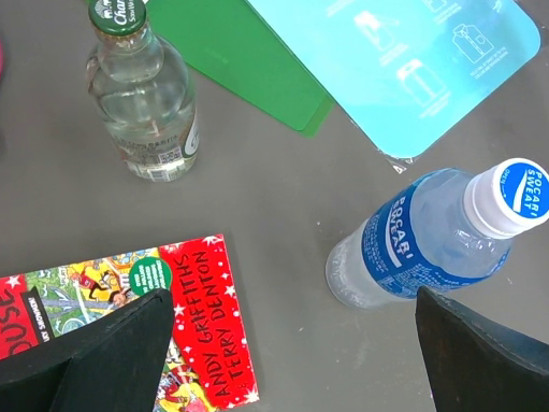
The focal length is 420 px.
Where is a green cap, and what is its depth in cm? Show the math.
Pixel: (118, 12)
Endpoints: (89, 12), (145, 12)
Size in the image = 145 - 89 = 56 px
Actual size ≈ 2.6 cm
Depth = focal length · actual size / size in the image = 420 · 2.6 / 56 = 19.5 cm
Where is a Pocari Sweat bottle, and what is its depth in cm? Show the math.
Pixel: (435, 239)
Endpoints: (426, 174), (454, 289)
Size in the image = √((454 - 426)² + (289 - 174)²) = 118 px
Actual size ≈ 6.1 cm
Depth = focal length · actual size / size in the image = 420 · 6.1 / 118 = 21.7 cm
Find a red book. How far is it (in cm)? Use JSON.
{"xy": [210, 335], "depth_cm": 31.5}
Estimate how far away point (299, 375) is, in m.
0.341
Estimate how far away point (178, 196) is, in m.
0.356
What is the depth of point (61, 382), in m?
0.081
